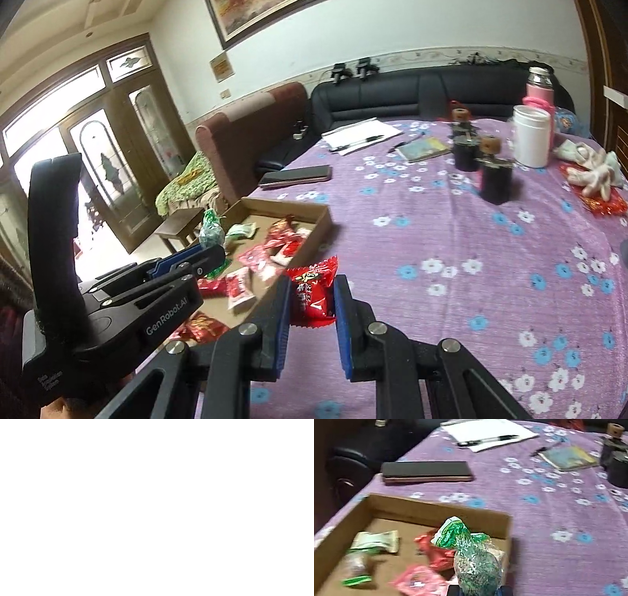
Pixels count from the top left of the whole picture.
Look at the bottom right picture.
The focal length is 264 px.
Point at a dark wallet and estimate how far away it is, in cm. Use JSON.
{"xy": [425, 472], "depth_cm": 44.6}
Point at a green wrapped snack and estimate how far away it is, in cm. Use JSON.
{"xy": [475, 566], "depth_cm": 11.8}
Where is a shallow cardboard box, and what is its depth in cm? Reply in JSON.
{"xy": [395, 506], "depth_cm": 34.6}
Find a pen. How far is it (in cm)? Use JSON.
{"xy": [506, 437], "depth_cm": 60.8}
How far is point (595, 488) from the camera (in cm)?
43.7
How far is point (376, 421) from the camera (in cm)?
144.7
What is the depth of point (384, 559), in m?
0.30
